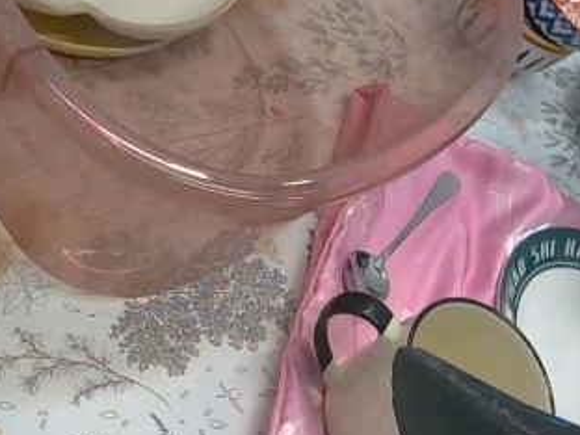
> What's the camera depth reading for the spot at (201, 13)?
about 18.2 inches
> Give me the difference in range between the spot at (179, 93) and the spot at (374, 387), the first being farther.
about 4.4 inches
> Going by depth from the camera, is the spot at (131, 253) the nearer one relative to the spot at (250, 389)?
yes
